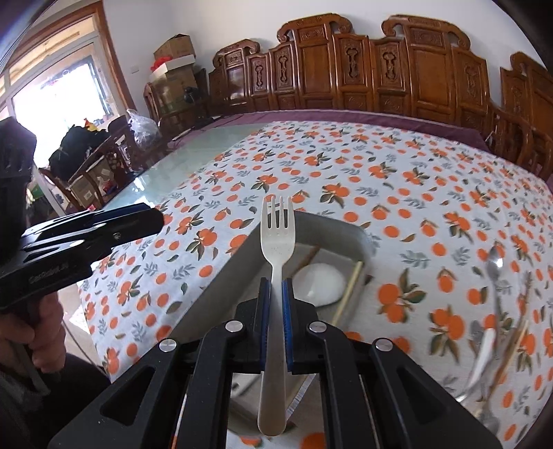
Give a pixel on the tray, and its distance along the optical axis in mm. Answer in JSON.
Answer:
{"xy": [349, 231], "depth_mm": 206}

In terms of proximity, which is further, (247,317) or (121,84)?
(121,84)

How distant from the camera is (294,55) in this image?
1032 millimetres

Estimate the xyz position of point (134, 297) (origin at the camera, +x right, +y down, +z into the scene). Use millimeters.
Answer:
(-219, 99, 267)

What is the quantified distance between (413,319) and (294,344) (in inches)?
6.47

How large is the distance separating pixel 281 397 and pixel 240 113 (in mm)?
1847

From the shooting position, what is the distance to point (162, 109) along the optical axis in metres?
1.47

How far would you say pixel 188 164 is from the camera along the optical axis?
1.958 feet

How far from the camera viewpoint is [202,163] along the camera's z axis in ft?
1.85

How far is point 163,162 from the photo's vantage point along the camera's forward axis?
0.71m

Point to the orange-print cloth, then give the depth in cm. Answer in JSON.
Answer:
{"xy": [397, 180], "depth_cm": 32.1}

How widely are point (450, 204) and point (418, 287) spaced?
175 mm

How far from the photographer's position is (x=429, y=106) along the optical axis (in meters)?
0.75

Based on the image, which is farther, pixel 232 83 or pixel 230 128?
pixel 232 83

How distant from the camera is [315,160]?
1.390ft

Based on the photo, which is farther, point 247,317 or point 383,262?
point 383,262

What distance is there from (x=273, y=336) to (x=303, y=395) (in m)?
0.10

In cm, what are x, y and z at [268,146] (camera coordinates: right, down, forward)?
(-1.8, -23.2, 53.5)

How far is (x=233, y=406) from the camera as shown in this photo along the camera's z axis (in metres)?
0.15
